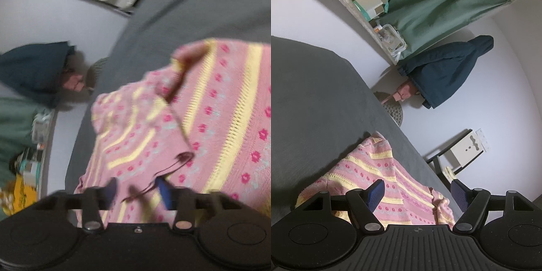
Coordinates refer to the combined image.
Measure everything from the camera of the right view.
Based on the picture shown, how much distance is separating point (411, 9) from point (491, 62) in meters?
1.19

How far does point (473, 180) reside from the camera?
6.407ft

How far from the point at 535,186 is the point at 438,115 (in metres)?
2.33

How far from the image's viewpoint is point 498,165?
6.205 feet

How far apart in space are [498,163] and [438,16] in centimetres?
197.7

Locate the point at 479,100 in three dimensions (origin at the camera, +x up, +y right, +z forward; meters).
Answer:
(0.423, 0.868, 1.677)

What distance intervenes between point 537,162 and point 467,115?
5.298 feet

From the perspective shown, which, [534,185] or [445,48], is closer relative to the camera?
[445,48]

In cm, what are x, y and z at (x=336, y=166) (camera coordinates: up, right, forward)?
(-4.0, -9.2, 18.5)

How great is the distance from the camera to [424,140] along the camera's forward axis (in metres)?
1.83

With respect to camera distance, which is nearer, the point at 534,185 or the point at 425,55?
the point at 425,55

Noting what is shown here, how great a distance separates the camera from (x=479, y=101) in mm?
1677

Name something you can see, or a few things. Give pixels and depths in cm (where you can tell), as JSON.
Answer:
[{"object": "pink knitted sweater", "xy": [385, 177]}, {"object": "dark blue jacket", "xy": [443, 72], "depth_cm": 126.9}, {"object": "grey bed", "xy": [303, 108]}, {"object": "green curtain", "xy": [429, 19], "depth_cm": 98.4}, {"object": "small black table", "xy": [439, 168], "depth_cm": 160.3}]

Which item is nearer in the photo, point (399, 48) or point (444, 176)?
point (399, 48)

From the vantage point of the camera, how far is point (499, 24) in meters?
1.35

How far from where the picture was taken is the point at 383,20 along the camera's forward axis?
3.158 ft

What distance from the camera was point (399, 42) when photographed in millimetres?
1038

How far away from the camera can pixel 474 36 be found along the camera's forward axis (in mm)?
1446
